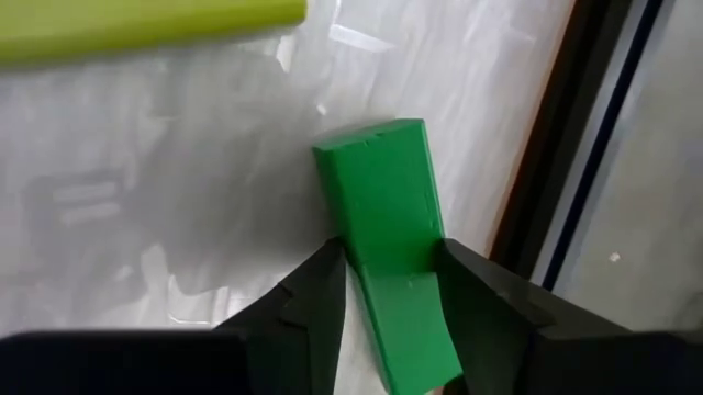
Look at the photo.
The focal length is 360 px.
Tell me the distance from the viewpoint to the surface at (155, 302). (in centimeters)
9.5
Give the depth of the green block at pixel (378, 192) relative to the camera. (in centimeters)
9.2
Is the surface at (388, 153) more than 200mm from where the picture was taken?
No
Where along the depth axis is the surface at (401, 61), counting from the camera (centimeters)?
10.0
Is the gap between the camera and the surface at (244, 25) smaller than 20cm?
Yes
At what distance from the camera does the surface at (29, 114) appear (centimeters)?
7.6
